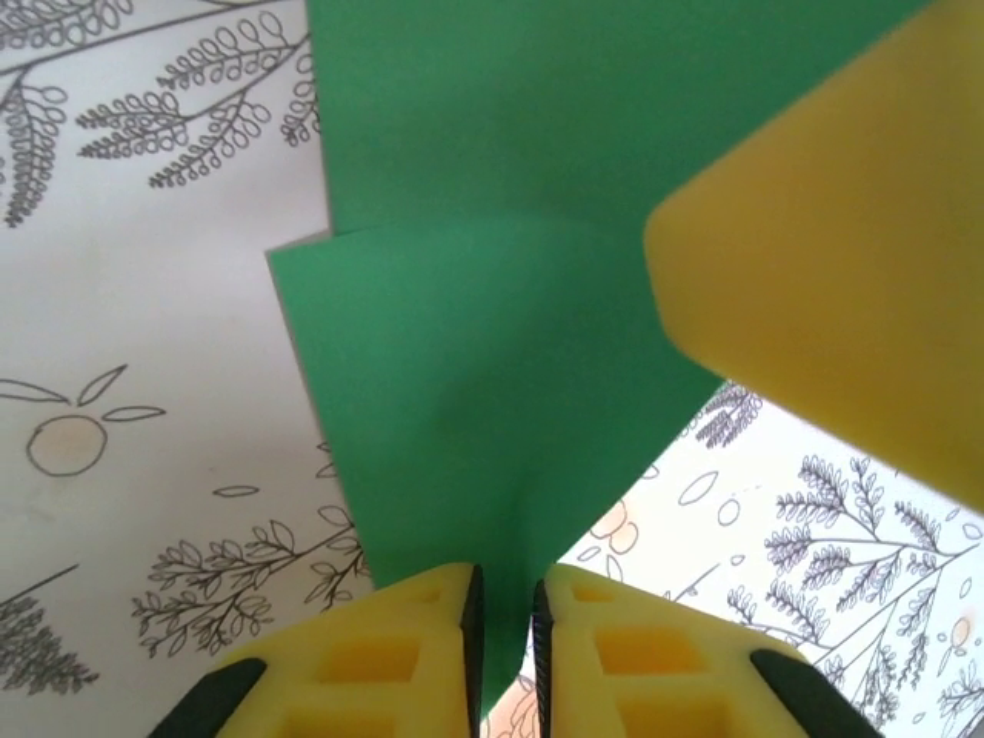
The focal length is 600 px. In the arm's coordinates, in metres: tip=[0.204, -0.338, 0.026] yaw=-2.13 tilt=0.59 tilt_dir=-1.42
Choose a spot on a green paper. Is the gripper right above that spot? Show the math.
Green paper: pixel (497, 383)
Where the gripper would land: (495, 577)
Error right in the picture ~ 0.001 m
Error up in the picture ~ 0.032 m
Picture right, in the arm's axes = (cos(yaw), sin(yaw)) = (cos(-2.13), sin(-2.13)) = (-0.531, -0.848)
Picture up, in the arm's axes = (-sin(yaw), cos(yaw)) = (0.848, -0.531)
Move = error right * picture right + error up * picture up = 0.001 * (-0.531, -0.848) + 0.032 * (0.848, -0.531) = (0.027, -0.018) m
Goal = tip + move = (0.204, -0.338) + (0.027, -0.018) = (0.231, -0.356) m
Distance to move = sqrt(0.027**2 + (-0.018)**2) = 0.032 m
Lined up (within 0.02 m)? 0.032 >= 0.02, so no
